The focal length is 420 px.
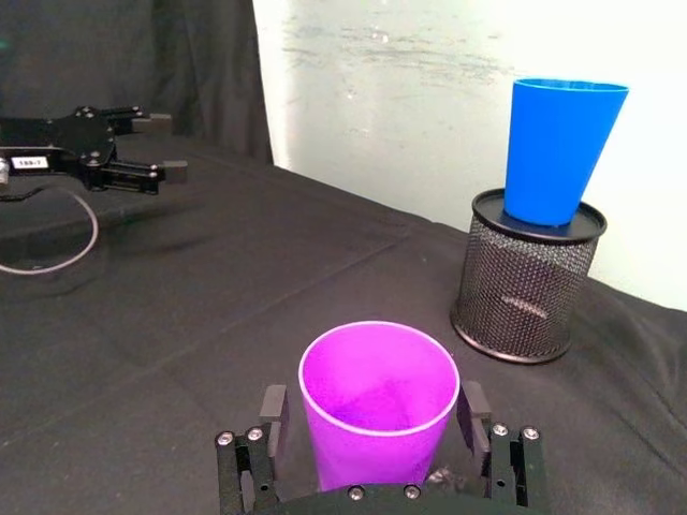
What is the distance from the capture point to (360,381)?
0.205 meters

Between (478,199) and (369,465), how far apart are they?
0.683 ft

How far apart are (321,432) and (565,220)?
0.675ft

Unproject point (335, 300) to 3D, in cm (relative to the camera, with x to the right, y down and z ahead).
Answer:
(-0.6, 3.6, 35.3)

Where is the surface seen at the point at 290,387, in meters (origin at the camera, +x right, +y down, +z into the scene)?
(-0.033, 0.082, 0.267)

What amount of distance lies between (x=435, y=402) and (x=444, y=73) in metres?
0.687

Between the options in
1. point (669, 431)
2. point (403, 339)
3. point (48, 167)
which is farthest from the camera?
point (48, 167)

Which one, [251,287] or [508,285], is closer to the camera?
[508,285]

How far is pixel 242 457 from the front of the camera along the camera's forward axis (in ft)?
0.440

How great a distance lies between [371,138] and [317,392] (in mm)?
784

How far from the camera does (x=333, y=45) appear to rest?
883mm

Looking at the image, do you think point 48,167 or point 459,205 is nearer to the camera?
point 48,167

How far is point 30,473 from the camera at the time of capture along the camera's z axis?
210mm

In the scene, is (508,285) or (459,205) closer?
(508,285)

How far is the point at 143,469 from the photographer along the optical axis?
214 mm

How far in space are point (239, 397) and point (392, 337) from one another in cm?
11.8

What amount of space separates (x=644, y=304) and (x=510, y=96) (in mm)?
434

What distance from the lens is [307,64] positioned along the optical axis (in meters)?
0.952

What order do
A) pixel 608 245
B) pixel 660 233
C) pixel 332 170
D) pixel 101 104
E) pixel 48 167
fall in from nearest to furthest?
pixel 48 167 < pixel 660 233 < pixel 608 245 < pixel 101 104 < pixel 332 170

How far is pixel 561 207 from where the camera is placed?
0.260m

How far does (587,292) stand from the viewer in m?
0.368

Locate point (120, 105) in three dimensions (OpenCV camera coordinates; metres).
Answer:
(-0.423, -0.291, 0.799)

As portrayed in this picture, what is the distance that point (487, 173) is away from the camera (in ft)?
2.453
